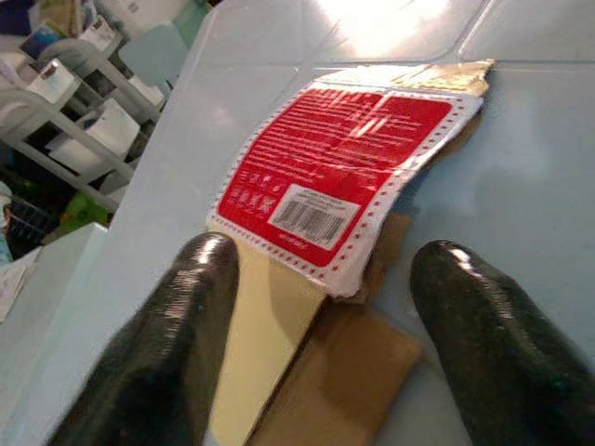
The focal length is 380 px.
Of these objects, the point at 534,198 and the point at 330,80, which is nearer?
the point at 534,198

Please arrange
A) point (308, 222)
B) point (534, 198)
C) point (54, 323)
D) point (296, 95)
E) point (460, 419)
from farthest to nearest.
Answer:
point (54, 323) > point (296, 95) > point (308, 222) > point (534, 198) > point (460, 419)

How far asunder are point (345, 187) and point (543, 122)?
0.066m

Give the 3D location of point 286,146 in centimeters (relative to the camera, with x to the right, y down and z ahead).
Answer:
(-0.6, -3.4, 17.4)

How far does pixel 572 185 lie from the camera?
10.6 centimetres

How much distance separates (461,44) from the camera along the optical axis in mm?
165

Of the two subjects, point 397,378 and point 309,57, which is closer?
point 397,378

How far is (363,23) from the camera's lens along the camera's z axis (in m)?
0.242

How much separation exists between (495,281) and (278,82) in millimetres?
221

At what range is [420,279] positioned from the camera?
96 millimetres

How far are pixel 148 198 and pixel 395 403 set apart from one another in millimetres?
233

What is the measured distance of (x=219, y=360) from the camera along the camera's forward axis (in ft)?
0.282

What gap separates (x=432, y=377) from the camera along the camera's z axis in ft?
0.311

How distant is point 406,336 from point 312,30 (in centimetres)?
25.1

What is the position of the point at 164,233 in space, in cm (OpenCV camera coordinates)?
(-8.2, 0.7, 22.7)

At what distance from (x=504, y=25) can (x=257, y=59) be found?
0.205 metres

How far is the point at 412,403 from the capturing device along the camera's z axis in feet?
0.309

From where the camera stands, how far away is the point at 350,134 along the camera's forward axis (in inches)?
5.99

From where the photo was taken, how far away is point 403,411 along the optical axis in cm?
9.4

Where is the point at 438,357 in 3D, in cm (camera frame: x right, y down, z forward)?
(3.3, 3.2, 8.9)

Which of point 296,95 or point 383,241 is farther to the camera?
point 296,95

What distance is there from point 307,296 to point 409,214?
43mm

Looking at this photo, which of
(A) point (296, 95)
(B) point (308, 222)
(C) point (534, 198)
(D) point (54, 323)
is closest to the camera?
(C) point (534, 198)
